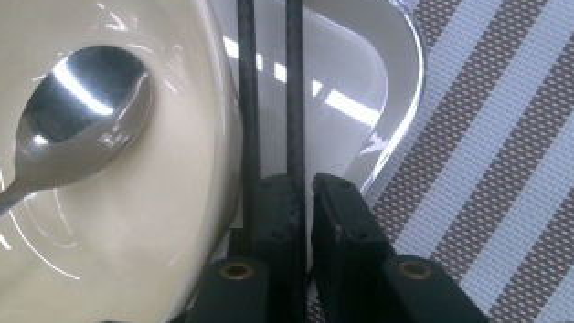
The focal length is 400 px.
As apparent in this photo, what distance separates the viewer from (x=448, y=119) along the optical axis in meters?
0.131

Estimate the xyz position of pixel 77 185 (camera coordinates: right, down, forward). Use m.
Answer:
(-0.071, 0.008, 0.131)

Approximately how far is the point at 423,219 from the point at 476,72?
0.050 meters

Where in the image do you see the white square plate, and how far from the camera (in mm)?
[375, 70], 134 mm

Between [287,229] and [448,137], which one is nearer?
[287,229]

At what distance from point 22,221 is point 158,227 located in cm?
4.8

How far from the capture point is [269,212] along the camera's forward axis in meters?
0.085

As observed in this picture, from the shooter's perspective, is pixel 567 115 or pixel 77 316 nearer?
pixel 77 316

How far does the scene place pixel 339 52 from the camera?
0.450 ft

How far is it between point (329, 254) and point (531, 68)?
0.097 metres

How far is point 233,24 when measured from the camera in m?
0.143

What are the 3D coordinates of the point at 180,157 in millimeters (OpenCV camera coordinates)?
(-35, -1, 128)

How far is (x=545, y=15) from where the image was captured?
131mm

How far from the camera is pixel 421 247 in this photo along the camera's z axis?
12.7 cm

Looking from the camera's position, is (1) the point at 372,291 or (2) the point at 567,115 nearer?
(1) the point at 372,291

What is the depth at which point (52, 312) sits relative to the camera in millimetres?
104

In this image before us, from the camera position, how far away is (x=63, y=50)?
12.5cm

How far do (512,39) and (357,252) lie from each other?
0.325ft
